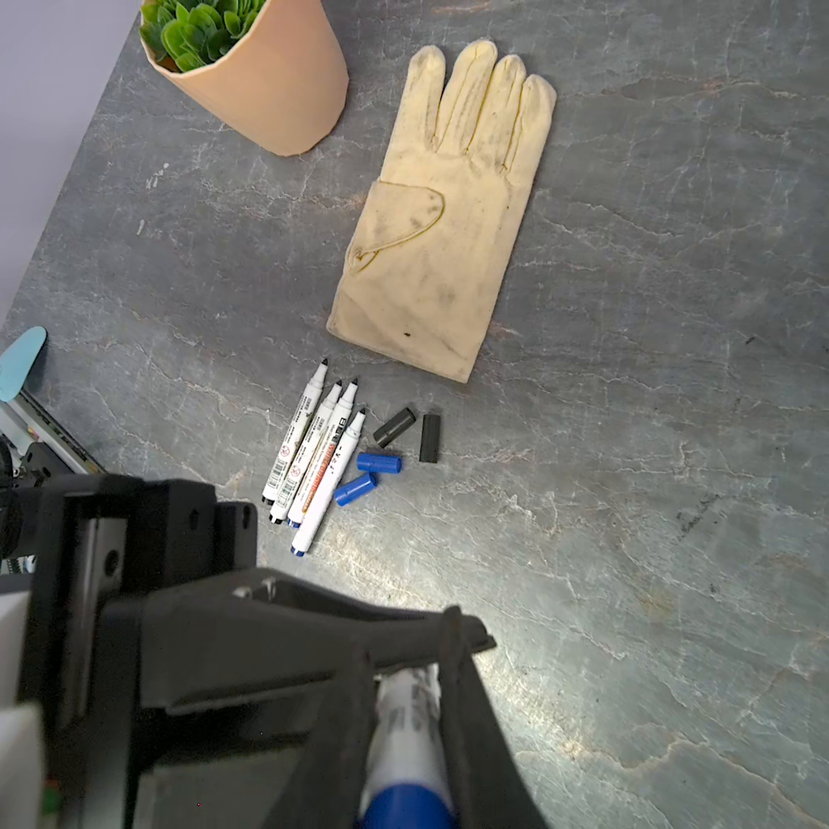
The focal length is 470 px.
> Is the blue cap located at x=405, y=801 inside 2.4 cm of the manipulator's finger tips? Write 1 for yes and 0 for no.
0
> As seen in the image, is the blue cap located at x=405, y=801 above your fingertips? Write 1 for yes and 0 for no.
0
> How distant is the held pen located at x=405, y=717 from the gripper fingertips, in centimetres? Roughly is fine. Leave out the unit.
2
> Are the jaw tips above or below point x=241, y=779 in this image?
above
